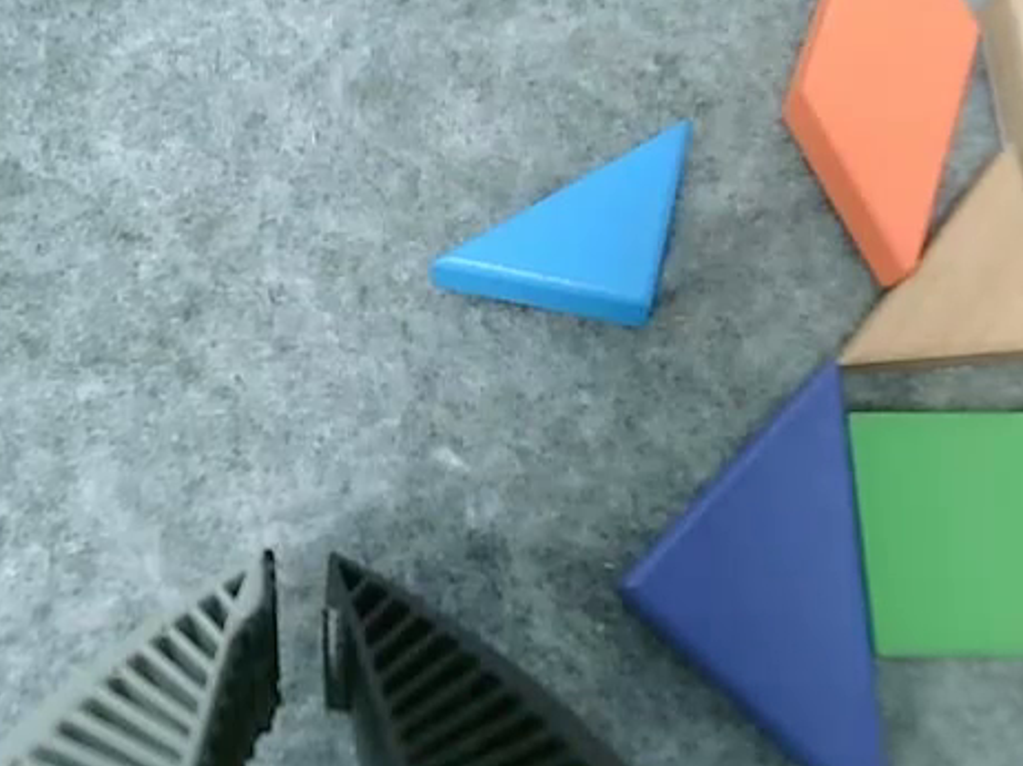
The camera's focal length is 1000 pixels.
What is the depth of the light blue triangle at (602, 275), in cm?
15.0
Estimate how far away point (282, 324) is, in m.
0.153
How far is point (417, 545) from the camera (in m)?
0.147
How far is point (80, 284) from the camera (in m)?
0.154
